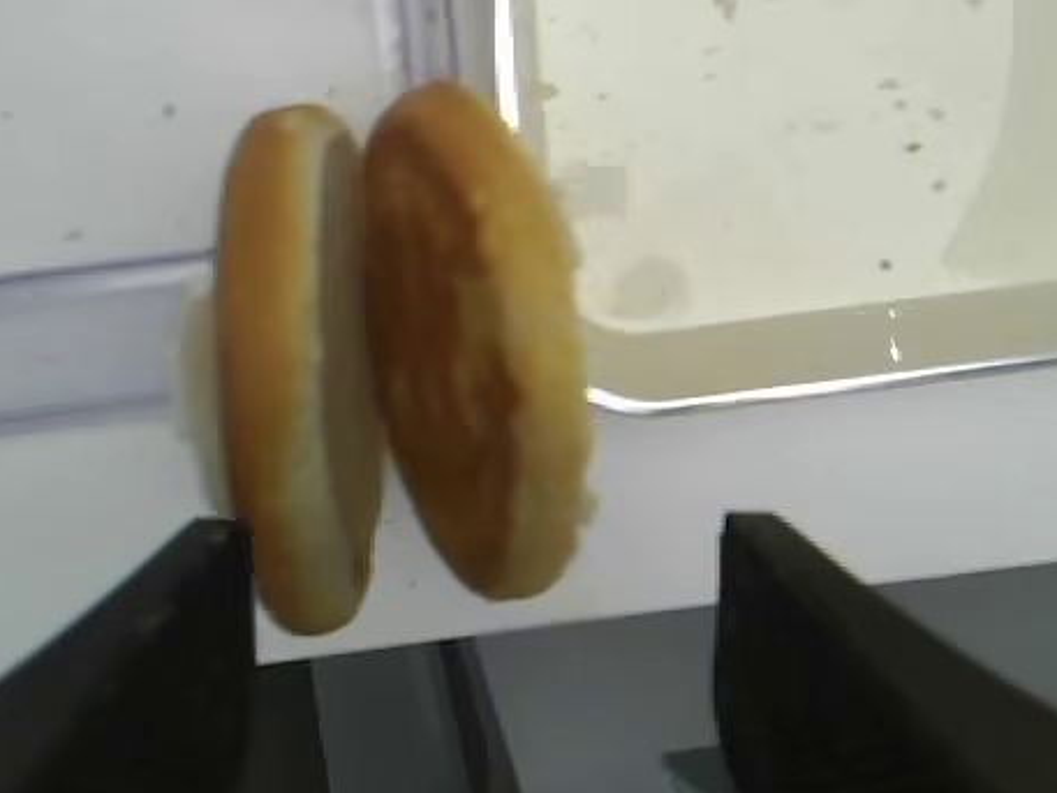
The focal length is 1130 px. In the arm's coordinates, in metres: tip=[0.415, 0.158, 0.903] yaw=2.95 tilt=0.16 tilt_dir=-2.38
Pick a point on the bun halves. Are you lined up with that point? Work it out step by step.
Bun halves: pixel (396, 354)
Spot straight below the gripper: (444, 413)
Offset right in the picture ≈ -0.007 m
Offset up in the picture ≈ 0.003 m
Picture right, in the arm's axes = (cos(yaw), sin(yaw)) = (cos(2.95), sin(2.95)) = (-0.982, 0.190)
Picture up, in the arm's axes = (-sin(yaw), cos(yaw)) = (-0.190, -0.982)
Move = offset right * picture right + offset up * picture up = -0.007 * (-0.982, 0.190) + 0.003 * (-0.190, -0.982) = (0.006, -0.004) m
Goal = tip + move = (0.415, 0.158) + (0.006, -0.004) = (0.421, 0.154) m
Length of the move = sqrt(0.006^2 + (-0.004)^2) = 0.007 m
Lined up (within 0.02 m)? 0.007 < 0.02, so yes
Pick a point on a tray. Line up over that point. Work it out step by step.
Tray: pixel (778, 329)
Spot straight below the gripper: (444, 413)
Offset right in the picture ≈ 0.078 m
Offset up in the picture ≈ -0.003 m
Picture right, in the arm's axes = (cos(yaw), sin(yaw)) = (cos(2.95), sin(2.95)) = (-0.982, 0.190)
Picture up, in the arm's axes = (-sin(yaw), cos(yaw)) = (-0.190, -0.982)
Move = offset right * picture right + offset up * picture up = 0.078 * (-0.982, 0.190) + (-0.003) * (-0.190, -0.982) = (-0.076, 0.018) m
Goal = tip + move = (0.415, 0.158) + (-0.076, 0.018) = (0.339, 0.176) m
Length of the move = sqrt((-0.076)^2 + 0.018^2) = 0.078 m
Lined up before moving (within 0.02 m)? 0.078 >= 0.02, so no
